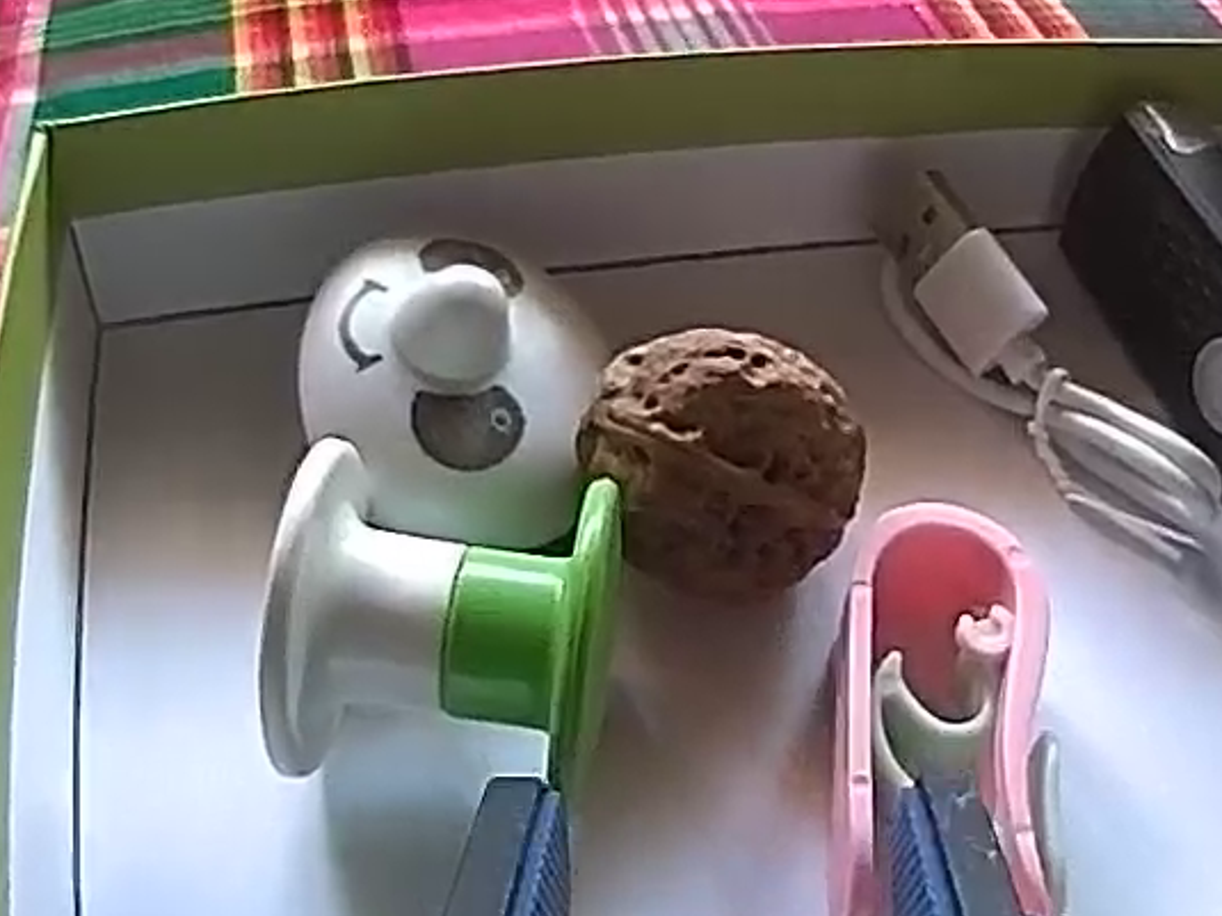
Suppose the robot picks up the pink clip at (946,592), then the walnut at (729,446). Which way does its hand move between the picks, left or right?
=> left
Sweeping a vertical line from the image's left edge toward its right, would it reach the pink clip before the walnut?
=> no
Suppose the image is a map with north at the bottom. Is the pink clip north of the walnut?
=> yes
